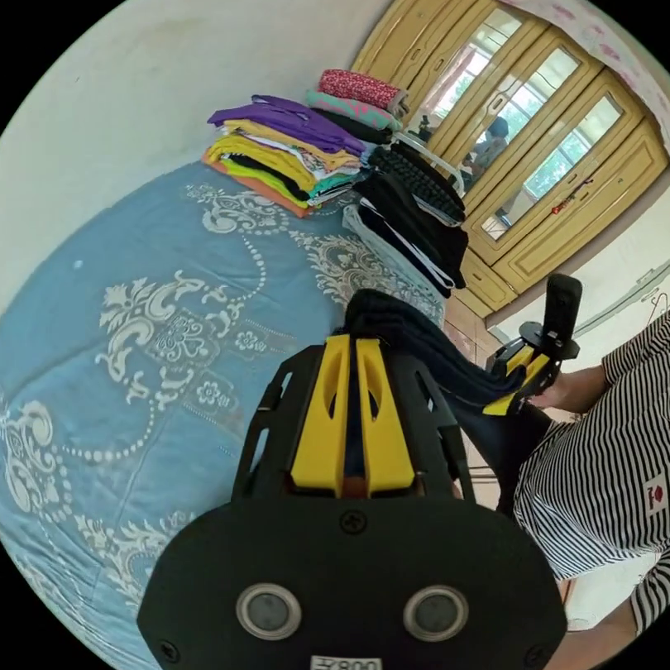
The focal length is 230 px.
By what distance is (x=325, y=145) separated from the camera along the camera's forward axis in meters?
0.52

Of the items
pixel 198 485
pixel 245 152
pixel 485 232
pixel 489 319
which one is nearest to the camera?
pixel 198 485

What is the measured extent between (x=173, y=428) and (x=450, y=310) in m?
2.03

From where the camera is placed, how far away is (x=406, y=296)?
0.72 metres

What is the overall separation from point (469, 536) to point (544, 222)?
2091mm

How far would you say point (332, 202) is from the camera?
844 millimetres

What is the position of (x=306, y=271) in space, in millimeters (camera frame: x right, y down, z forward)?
(-78, -171, 619)

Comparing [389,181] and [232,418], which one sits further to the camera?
[389,181]

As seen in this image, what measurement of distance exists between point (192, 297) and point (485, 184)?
1832mm

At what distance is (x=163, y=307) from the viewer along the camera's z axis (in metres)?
0.43

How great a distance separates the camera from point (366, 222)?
703mm

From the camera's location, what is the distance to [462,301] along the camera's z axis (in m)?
2.01

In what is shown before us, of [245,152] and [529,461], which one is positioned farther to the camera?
[245,152]

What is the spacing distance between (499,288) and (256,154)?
2102 millimetres

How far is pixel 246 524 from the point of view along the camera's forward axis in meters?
0.04

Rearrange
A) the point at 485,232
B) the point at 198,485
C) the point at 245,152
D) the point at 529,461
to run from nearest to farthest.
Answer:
the point at 198,485, the point at 529,461, the point at 245,152, the point at 485,232

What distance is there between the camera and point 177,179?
615mm

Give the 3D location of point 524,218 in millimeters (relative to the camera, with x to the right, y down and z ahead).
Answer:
(1382, -893, 1245)

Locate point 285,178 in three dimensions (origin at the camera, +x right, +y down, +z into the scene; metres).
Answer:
(-0.163, -0.498, 0.643)

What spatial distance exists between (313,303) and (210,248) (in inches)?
12.41

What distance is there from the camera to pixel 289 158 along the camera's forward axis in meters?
0.58

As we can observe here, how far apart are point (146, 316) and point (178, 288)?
0.318 ft
